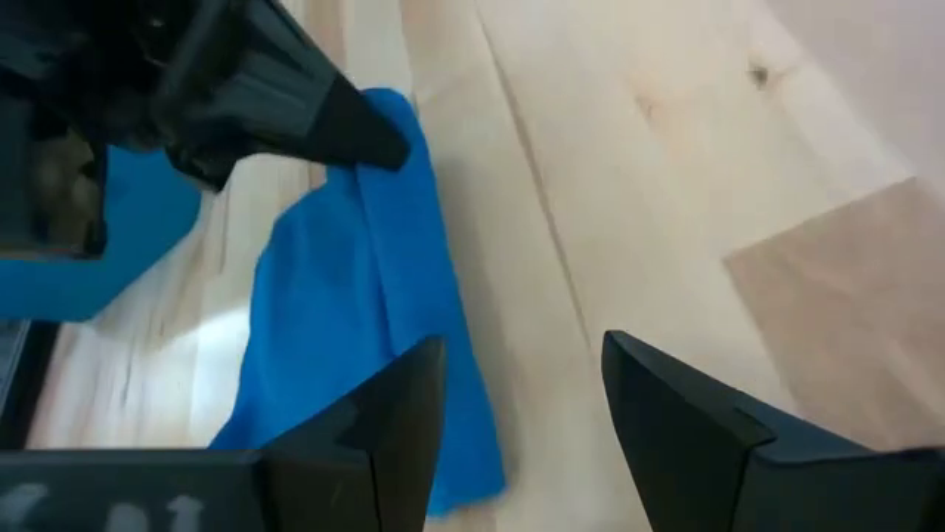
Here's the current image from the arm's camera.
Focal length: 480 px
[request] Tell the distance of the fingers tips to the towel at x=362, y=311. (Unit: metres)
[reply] 0.096 metres.
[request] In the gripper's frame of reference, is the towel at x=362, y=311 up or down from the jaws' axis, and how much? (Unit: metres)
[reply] Down by 0.024 metres.
